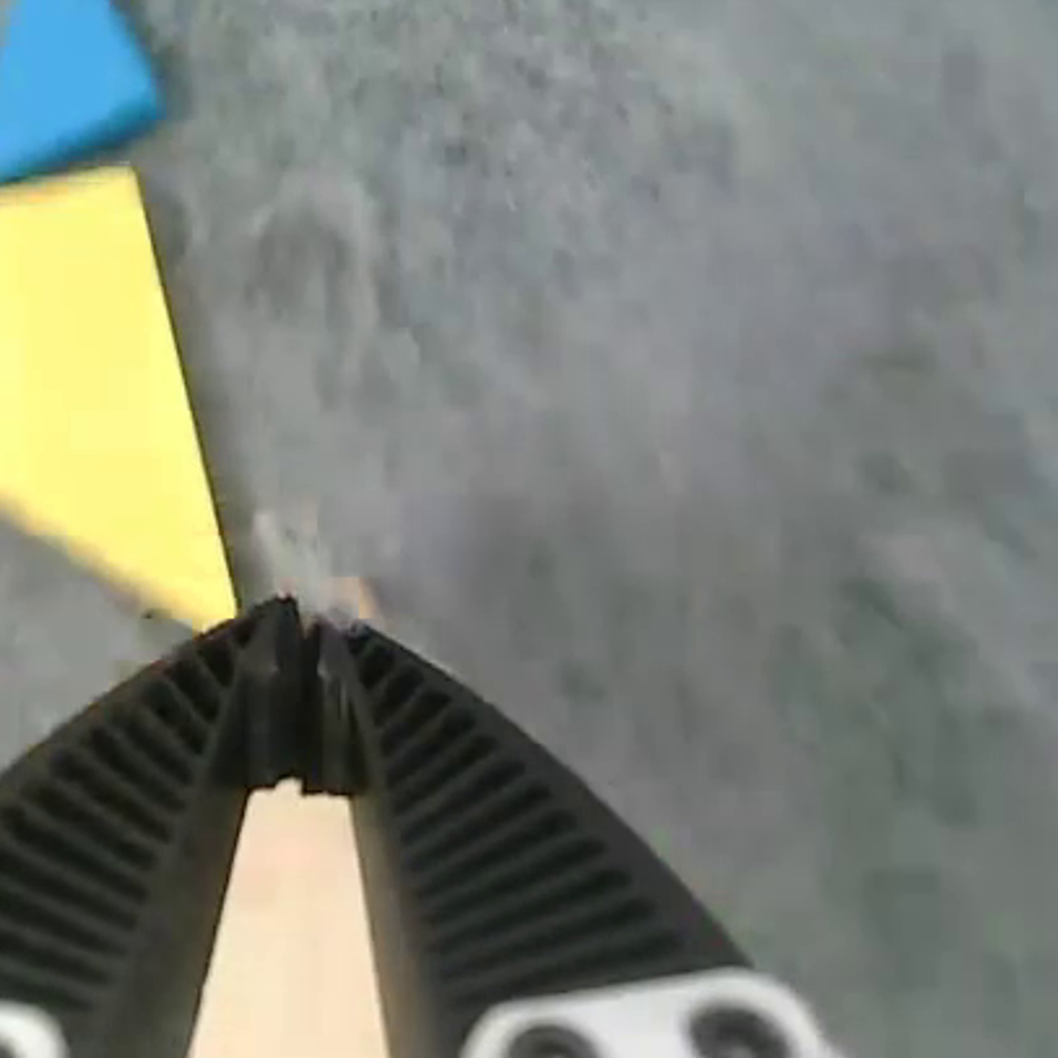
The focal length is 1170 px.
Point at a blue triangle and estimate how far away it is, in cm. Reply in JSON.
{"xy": [61, 48], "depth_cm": 18.7}
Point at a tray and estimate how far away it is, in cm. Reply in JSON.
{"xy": [287, 934], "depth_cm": 18.0}
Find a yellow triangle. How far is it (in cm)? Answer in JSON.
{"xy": [9, 386], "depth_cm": 18.6}
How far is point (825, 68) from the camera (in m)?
0.212
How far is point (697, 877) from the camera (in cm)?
19.2
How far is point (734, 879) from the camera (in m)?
0.192
